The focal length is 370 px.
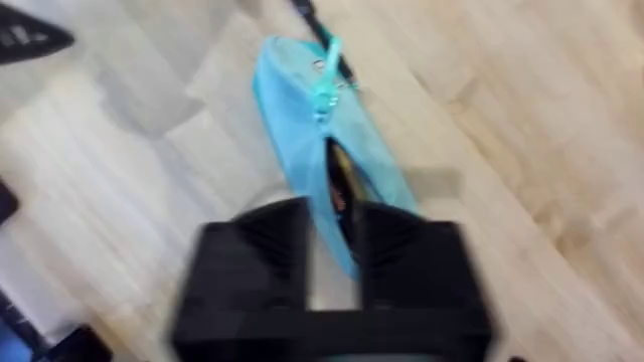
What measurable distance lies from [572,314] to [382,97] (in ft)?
0.979

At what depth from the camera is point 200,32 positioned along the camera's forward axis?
0.359m

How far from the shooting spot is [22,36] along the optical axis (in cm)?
16.9

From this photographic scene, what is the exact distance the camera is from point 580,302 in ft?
1.247

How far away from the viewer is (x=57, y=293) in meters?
0.363

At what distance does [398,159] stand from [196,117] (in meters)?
0.205

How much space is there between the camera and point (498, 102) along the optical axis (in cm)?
36.9

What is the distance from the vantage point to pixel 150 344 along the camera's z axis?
1.206 feet

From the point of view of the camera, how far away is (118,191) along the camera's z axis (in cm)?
36.2

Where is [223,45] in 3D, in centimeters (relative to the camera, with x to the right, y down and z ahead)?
(-10.1, -12.8, 36.0)

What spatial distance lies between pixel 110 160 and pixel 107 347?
0.187 metres

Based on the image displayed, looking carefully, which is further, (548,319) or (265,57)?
(548,319)

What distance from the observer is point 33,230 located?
0.361 m

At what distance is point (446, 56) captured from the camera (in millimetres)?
366

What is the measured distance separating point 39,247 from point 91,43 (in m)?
0.207

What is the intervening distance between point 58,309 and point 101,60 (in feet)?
0.817

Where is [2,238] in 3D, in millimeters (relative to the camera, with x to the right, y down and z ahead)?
(-318, 62, 360)

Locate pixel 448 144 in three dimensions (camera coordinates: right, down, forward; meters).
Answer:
(0.122, -0.032, 0.369)

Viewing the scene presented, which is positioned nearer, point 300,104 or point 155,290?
point 300,104

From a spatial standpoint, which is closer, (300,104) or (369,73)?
(300,104)

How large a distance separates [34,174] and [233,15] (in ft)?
0.819
